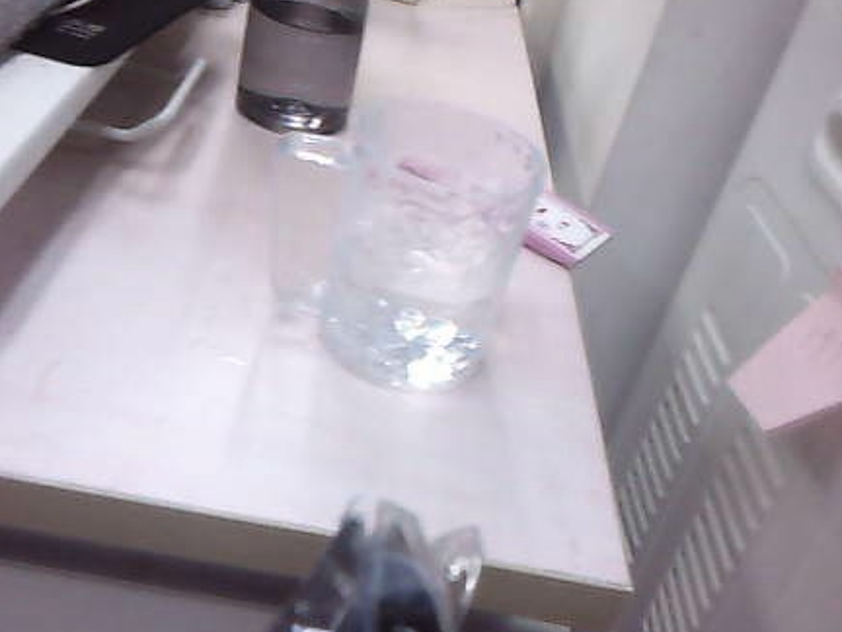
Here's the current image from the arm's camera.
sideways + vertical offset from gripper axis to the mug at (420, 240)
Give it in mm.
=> Shift 5 millimetres left and 97 millimetres down.
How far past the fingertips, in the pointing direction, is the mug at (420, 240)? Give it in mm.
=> 218 millimetres more.
